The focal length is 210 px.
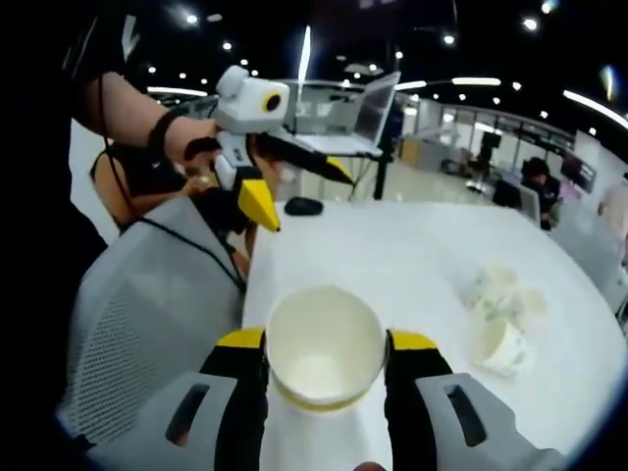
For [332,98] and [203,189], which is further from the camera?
[332,98]

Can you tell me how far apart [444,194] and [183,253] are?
396.0 centimetres

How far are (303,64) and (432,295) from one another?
19.295 feet

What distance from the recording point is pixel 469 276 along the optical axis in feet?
1.110

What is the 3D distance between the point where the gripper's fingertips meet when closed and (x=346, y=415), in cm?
12.4

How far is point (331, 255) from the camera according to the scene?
37.9 centimetres

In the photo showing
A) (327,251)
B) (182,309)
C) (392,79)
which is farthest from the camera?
(392,79)

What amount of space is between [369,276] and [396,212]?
0.956 feet

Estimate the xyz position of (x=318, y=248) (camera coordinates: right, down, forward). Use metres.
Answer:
(-0.012, 0.018, 0.395)

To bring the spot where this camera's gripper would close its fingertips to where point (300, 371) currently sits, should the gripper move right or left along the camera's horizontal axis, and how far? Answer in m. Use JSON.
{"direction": "left", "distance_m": 0.022}

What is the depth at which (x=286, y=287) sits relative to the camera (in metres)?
0.306

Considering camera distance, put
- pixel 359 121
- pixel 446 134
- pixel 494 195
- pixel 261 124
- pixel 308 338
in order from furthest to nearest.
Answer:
pixel 446 134 → pixel 494 195 → pixel 359 121 → pixel 261 124 → pixel 308 338

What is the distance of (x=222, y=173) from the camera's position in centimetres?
19.3

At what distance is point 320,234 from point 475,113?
5.892m

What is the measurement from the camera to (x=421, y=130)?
4.580 metres

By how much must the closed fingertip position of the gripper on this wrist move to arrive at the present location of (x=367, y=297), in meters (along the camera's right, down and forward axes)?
(0.052, 0.032, 0.168)

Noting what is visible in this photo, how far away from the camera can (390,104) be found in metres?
0.441

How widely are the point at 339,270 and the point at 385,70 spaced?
5.721 m

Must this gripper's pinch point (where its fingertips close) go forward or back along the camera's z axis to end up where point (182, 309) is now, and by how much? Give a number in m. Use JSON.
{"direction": "forward", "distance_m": 0.051}

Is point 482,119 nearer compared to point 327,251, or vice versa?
point 327,251

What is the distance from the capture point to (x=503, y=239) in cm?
47.6

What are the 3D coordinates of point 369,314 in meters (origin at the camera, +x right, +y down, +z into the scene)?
(0.026, 0.044, 0.114)

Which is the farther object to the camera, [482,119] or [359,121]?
[482,119]

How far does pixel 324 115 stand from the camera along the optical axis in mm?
5182

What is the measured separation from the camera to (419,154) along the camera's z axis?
441.5 cm

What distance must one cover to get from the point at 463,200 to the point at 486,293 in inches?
151.60

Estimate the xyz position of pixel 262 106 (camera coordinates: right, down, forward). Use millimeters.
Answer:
(-72, -154, 198)
